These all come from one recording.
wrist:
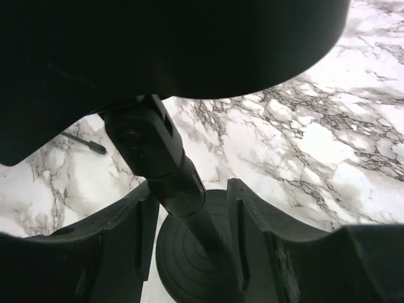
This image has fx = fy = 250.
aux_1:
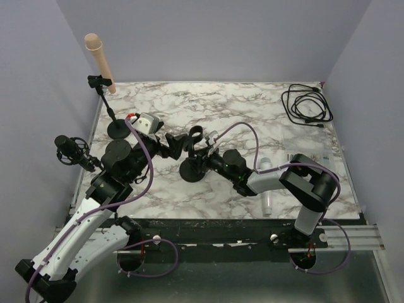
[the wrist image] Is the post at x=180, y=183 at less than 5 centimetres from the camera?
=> no
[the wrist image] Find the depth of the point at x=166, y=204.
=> 11.9 centimetres
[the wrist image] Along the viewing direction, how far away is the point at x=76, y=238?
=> 6.4 centimetres
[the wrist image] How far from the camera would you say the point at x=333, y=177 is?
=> 24.3 centimetres
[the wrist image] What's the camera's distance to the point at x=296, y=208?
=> 23.4 centimetres
